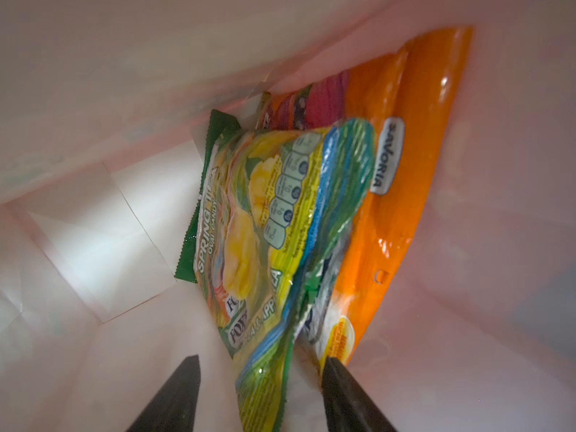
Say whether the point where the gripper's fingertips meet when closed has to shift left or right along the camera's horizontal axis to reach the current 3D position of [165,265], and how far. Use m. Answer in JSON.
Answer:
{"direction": "left", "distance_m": 0.096}

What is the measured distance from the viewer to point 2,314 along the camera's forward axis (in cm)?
10.8

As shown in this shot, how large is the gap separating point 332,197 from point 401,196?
0.023 meters

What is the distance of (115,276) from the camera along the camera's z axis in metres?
0.182

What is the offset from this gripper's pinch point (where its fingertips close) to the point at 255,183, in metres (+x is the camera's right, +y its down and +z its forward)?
(-0.003, -0.069, 0.014)

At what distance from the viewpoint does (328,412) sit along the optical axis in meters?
0.082

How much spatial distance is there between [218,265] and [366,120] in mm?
108

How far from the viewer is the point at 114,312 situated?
0.616 ft

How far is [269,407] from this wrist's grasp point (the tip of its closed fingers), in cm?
1.8

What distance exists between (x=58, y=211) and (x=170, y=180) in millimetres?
78

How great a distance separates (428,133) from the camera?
79mm

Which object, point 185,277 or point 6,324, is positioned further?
point 185,277

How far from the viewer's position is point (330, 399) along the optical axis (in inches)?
3.21

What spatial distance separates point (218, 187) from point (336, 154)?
0.290 feet

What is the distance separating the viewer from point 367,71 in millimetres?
88

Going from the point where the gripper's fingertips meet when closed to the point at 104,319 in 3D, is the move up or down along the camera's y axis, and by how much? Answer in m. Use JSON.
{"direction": "down", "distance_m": 0.026}

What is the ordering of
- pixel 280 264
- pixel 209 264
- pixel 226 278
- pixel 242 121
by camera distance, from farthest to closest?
1. pixel 242 121
2. pixel 209 264
3. pixel 226 278
4. pixel 280 264

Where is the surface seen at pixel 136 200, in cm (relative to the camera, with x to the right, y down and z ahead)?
(-11.7, -1.1, 17.4)

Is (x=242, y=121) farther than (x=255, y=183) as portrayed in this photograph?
Yes

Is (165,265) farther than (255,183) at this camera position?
Yes

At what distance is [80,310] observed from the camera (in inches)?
6.56

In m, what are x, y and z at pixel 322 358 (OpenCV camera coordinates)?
(0.014, 0.058, 0.104)

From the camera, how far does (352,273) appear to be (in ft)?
0.303

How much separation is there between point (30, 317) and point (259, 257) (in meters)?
0.146

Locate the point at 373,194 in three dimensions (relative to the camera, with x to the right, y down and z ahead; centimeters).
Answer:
(2.8, -0.6, 8.6)

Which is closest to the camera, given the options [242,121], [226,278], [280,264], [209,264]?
[280,264]
